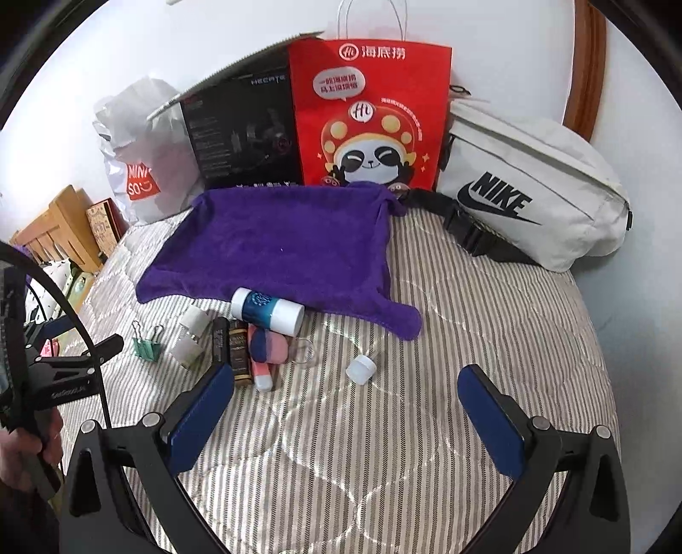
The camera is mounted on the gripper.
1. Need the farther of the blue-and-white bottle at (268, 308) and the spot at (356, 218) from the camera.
spot at (356, 218)
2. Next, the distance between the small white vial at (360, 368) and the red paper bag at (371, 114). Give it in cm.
34.4
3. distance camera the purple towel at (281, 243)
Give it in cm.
36.7
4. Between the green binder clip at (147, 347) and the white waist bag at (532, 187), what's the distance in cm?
55.5
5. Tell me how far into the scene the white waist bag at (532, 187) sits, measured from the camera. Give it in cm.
27.6
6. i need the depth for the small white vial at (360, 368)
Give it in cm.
23.7
